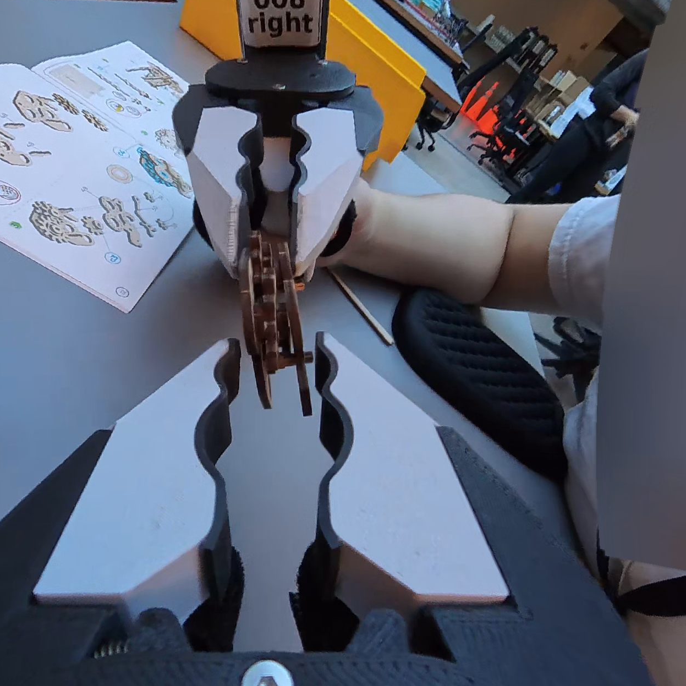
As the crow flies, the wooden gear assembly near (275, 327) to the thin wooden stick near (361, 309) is 22.8 cm.
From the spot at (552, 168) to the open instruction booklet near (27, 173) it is 399.4 cm.
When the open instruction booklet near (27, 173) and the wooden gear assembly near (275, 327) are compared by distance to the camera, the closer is the wooden gear assembly.
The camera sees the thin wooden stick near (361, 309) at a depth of 34.8 cm.
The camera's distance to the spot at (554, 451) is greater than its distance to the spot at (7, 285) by 18.4 cm.
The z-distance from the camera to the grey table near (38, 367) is 16.1 cm.
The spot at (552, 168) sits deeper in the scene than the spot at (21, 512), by 359.2 cm.
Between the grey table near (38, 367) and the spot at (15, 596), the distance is 13.2 cm.
